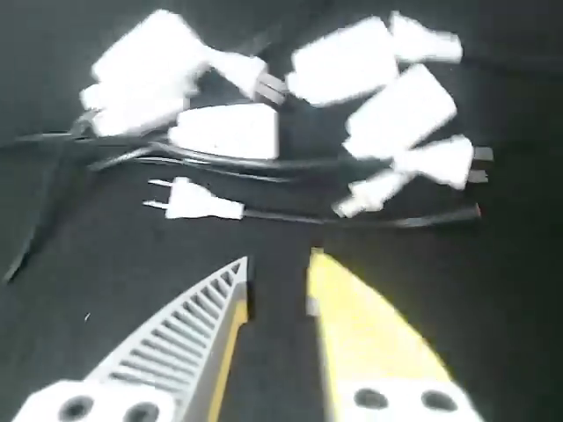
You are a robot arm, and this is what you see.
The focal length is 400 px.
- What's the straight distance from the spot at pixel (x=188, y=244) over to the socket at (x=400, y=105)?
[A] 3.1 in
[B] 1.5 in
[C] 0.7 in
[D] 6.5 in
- [D]
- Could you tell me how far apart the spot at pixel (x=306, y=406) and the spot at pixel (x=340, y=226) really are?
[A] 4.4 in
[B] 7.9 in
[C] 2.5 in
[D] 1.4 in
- [A]
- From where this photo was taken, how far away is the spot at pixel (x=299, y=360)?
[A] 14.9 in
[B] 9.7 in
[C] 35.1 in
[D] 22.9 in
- [B]
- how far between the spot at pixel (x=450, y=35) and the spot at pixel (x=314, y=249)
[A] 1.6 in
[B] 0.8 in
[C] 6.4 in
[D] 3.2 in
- [C]
